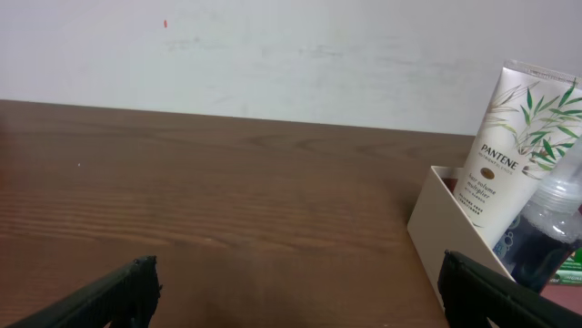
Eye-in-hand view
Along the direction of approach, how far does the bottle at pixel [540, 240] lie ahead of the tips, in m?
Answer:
Something like 0.120 m.
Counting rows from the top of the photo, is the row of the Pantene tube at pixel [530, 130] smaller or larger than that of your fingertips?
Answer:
The row number is smaller for the Pantene tube at pixel [530, 130].
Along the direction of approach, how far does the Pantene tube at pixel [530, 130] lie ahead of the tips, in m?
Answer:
Something like 0.135 m.
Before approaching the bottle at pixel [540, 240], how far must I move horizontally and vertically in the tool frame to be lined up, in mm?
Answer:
To line the gripper up with the bottle at pixel [540, 240] in its own frame, it should move 205 mm to the right and 90 mm down.
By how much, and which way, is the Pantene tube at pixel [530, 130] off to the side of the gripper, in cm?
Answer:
Roughly 17.6 cm to the right for the Pantene tube at pixel [530, 130].
